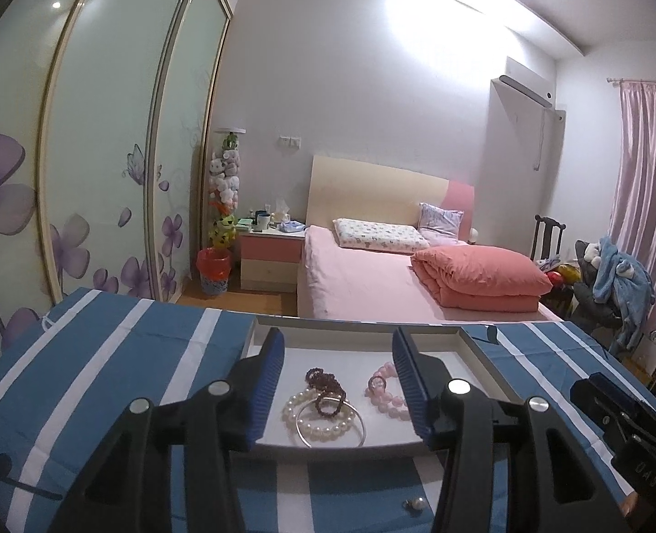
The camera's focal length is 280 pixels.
Between point (540,311) and point (481,61), the nearer to the camera turns out to be point (540,311).
From point (440,345) to point (108,272) it is 4.2ft.
Of point (173,96) and point (537,254), the one in front from the camera's view is point (173,96).
